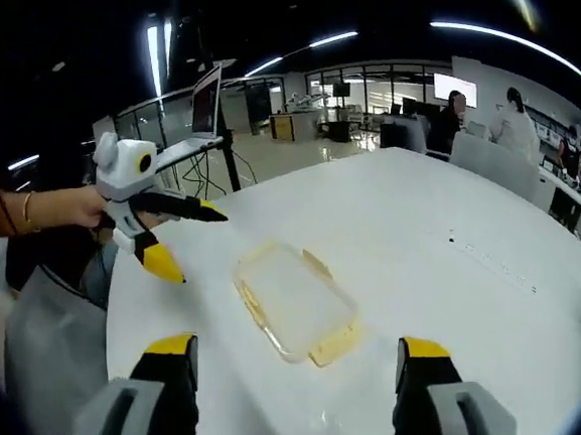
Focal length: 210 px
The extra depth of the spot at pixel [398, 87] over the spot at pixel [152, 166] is 11.3 ft.
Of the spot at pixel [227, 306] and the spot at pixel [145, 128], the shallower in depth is the spot at pixel [227, 306].
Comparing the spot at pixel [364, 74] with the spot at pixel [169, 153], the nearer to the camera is the spot at pixel [169, 153].
